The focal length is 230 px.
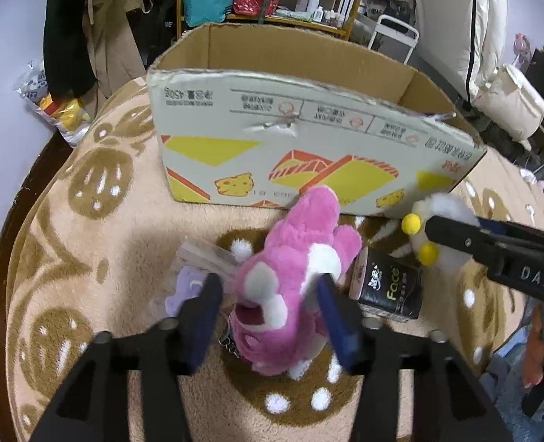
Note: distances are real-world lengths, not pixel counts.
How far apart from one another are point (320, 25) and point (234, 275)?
0.997 m

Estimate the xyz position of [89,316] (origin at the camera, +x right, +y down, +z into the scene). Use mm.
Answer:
(-148, 78, 135)

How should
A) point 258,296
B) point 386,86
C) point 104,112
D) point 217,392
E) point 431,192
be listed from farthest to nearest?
point 104,112 → point 386,86 → point 431,192 → point 217,392 → point 258,296

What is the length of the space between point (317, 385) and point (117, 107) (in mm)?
418

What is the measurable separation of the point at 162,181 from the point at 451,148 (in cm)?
24.4

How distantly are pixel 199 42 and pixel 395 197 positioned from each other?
8.63 inches

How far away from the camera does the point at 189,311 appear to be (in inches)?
3.18

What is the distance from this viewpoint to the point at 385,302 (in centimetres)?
15.1

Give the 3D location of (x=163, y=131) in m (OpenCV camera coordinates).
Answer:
(-0.062, -0.051, 0.117)

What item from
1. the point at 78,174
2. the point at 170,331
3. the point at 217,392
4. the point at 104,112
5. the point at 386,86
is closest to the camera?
the point at 170,331

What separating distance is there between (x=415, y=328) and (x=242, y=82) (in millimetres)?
223

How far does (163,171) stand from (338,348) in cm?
21.1

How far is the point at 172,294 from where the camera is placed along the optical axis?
15.1 centimetres

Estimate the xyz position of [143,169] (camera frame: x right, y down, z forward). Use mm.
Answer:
(-131, -52, 208)

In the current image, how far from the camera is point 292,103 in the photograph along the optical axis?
0.104m

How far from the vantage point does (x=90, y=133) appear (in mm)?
238

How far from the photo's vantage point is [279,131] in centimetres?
12.1

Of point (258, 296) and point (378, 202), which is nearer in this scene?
point (258, 296)

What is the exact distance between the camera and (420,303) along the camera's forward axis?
6.20 inches

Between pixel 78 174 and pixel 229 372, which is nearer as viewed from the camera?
pixel 229 372

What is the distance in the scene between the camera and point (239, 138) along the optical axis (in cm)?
12.5

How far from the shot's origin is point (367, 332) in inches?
2.79

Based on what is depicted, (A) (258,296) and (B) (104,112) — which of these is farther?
(B) (104,112)
